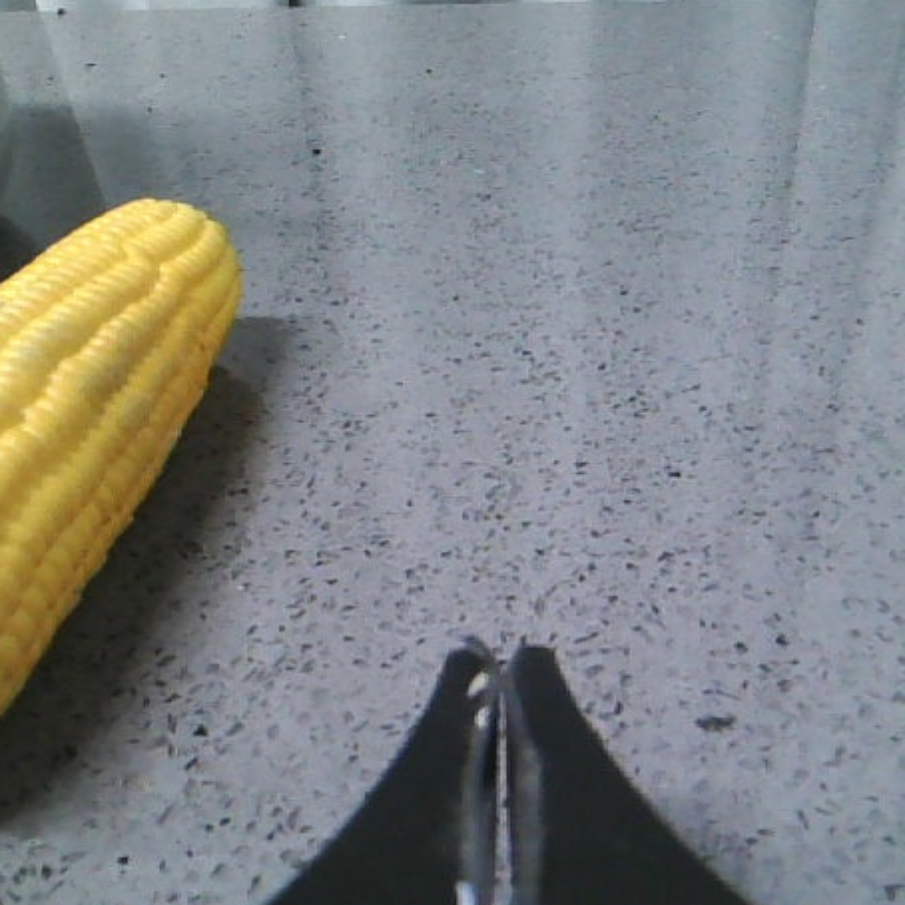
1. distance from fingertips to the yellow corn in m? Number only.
0.094
